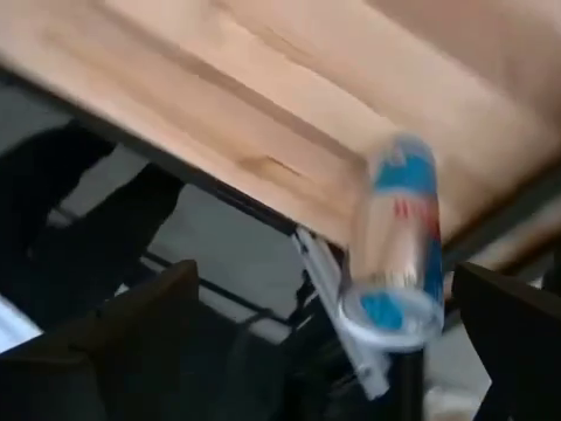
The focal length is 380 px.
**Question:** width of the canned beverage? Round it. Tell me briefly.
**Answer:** 5 centimetres, roughly.

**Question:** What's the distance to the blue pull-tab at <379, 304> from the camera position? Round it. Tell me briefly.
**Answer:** I'd estimate 19 centimetres.

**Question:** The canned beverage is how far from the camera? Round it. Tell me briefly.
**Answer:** Somewhere near 18 centimetres.

